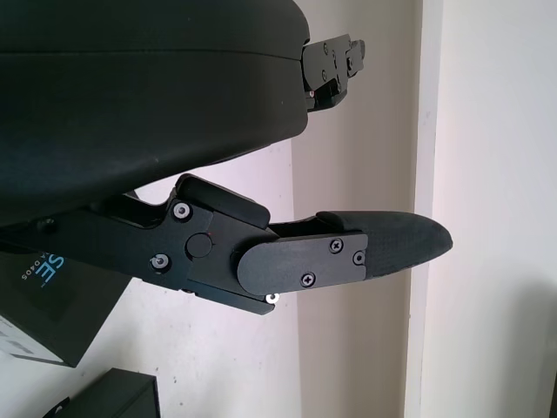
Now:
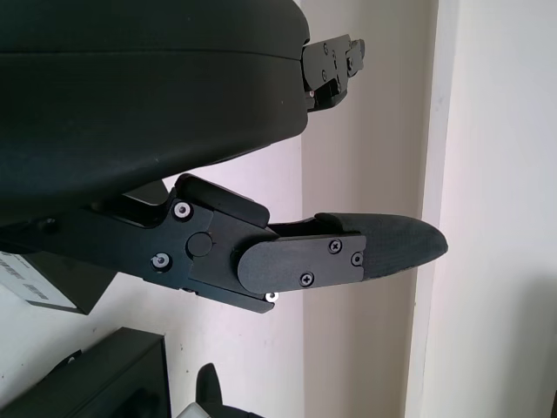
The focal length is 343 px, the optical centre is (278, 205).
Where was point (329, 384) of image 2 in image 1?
[326, 400]
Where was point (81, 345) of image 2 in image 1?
[69, 392]
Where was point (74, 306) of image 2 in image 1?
[60, 360]
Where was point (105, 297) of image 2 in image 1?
[94, 339]
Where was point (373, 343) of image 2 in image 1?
[369, 357]
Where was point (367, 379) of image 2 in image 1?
[364, 393]
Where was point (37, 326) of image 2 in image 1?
[22, 378]
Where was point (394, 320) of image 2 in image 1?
[389, 334]
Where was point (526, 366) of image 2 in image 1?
[520, 374]
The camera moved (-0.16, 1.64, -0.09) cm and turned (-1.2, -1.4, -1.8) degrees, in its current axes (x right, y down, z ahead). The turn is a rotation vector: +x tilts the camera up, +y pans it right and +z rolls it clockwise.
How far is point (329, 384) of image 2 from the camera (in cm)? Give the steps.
Same point in image 1: (326, 400)
Lens distortion: small
Without the rotation = (326, 400) rotated by (1.2, 1.4, 1.8) degrees = (328, 393)
Shift in y = 393 − 384 = 9 px, too small to triangulate
Estimated depth ≈ 65.1 cm
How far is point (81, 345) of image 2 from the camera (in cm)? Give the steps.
Same point in image 1: (69, 392)
Lens distortion: small
Without the rotation = (69, 392) rotated by (1.2, 1.4, 1.8) degrees = (77, 374)
Shift in y = 374 − 345 = 29 px
Pixels from centre = 374 − 205 = 169 px
Depth = (focal length × move down − pixels from centre × move ahead) / shift = (343 × 1.64 − 169 × (-0.09)) / 29 = (562.52 − (-15.21)) / 29 = 577.73 / 29 = 19.9 cm
